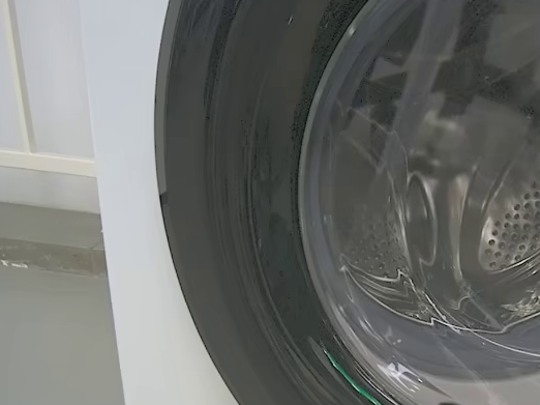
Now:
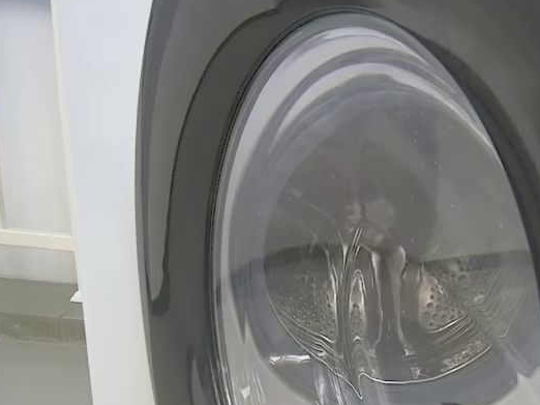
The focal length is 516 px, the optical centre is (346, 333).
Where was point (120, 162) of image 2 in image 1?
[141, 48]
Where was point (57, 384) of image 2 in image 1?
[88, 319]
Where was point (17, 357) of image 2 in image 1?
[48, 289]
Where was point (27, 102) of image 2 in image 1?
[52, 11]
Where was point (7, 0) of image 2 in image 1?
out of view
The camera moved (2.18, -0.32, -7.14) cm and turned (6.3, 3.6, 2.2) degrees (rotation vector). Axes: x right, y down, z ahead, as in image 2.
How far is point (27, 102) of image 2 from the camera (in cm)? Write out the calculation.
Match in image 1: (52, 11)
Lens distortion: too large to triangulate
Depth ≈ 103.6 cm
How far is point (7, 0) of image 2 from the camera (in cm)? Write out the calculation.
Match in image 1: out of view, so can't triangulate
Depth ≈ 95.2 cm
